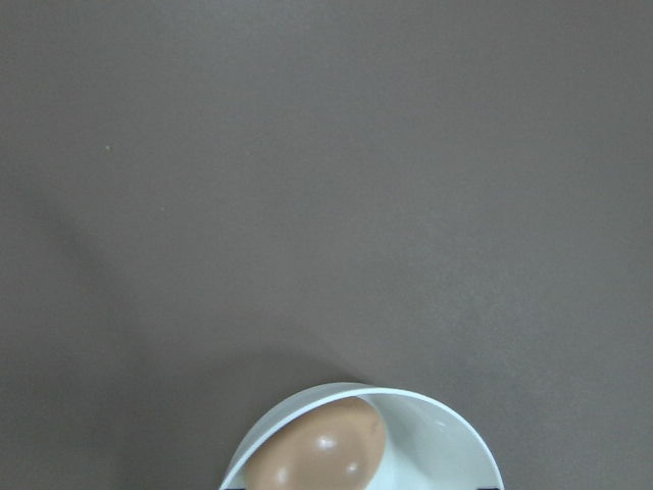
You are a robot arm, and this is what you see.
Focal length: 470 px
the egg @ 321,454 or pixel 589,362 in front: the egg @ 321,454
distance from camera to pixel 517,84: 0.237 metres
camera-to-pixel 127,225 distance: 0.193 metres
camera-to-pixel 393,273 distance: 0.223 metres
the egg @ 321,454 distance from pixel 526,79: 0.201 metres
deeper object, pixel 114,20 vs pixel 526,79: pixel 526,79
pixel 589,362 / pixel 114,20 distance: 0.279 metres
